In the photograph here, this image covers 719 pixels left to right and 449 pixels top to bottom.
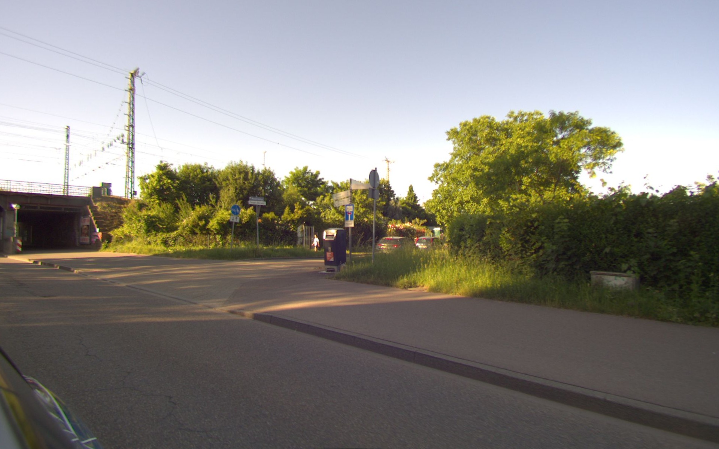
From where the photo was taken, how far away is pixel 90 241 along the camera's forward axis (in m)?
38.3

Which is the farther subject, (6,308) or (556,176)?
(556,176)

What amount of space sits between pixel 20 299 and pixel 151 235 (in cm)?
2361

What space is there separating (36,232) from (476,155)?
65251mm

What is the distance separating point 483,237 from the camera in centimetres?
1155

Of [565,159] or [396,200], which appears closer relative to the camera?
[565,159]

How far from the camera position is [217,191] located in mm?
43530

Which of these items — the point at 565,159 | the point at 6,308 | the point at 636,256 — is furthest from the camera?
the point at 565,159

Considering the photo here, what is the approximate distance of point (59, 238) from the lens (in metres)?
47.7

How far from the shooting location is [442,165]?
39.3 m

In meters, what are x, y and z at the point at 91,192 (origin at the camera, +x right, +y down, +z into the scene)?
(-28.82, -3.23, 41.03)

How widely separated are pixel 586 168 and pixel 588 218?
2.33 m

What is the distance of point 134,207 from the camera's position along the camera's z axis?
41.0 meters

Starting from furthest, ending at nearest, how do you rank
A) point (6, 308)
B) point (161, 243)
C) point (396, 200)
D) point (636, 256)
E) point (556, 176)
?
point (396, 200)
point (161, 243)
point (556, 176)
point (6, 308)
point (636, 256)

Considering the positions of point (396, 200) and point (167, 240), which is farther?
point (396, 200)

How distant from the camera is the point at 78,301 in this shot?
908 centimetres

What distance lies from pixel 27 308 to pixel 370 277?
7980 millimetres

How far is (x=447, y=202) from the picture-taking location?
37532 mm

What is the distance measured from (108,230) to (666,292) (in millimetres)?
43498

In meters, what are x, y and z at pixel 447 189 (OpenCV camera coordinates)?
(9.89, -3.47, 39.43)

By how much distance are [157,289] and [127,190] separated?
41.8m

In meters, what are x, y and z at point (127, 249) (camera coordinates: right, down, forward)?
(-19.95, 2.22, 32.95)

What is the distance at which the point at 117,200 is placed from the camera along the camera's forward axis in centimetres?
4273
